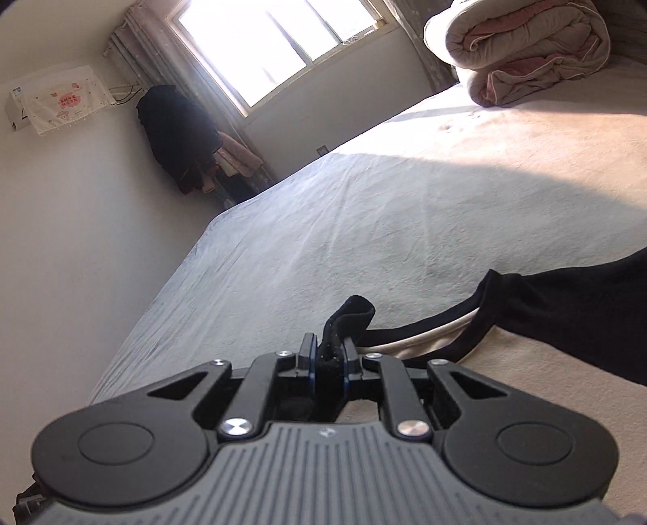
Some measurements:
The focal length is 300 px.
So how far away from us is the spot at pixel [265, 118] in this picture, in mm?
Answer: Around 2214 mm.
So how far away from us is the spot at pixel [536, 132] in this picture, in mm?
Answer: Around 393 mm.
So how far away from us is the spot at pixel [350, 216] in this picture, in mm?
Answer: Around 589 mm.
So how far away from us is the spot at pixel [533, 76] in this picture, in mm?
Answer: Around 482 mm.
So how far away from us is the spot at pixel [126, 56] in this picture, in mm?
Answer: Around 1765 mm.
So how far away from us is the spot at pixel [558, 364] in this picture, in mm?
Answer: Around 163 mm.
